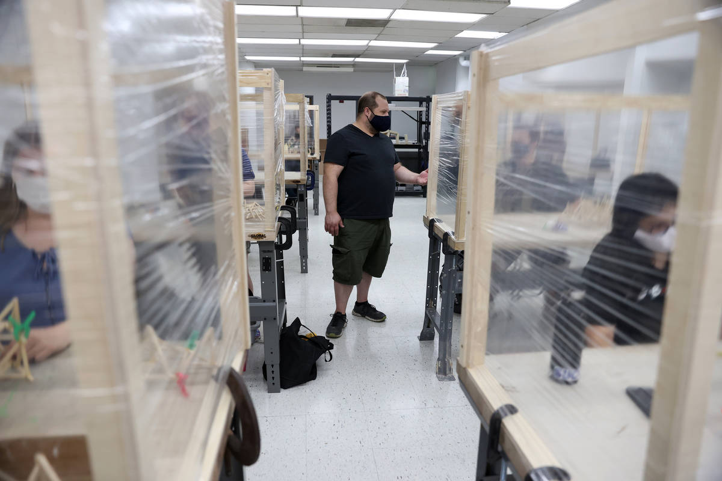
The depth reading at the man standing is 13.3 feet.
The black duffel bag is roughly 1.3 feet across.
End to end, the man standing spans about 5.8 feet.
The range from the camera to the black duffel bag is 11.7 feet.
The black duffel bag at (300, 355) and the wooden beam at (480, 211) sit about 7.2 feet from each other.
